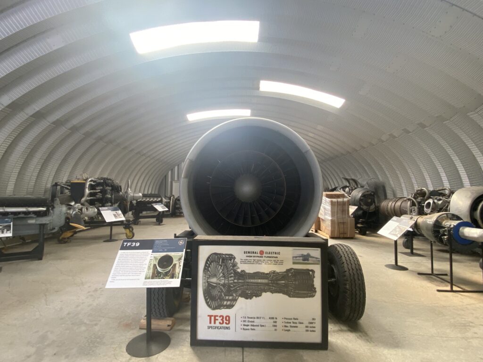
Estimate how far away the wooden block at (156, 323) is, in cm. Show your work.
Edge pixels: (139, 323), (174, 324)
Physical size: about 31.1 cm
Size in pixels = sqrt((174 - 139)^2 + (324 - 323)^2) = 35 px
Focal length: about 240 px
Distance = focal length * physical size / size in pixels = 240 * 31.1 / 35 = 213.3 cm
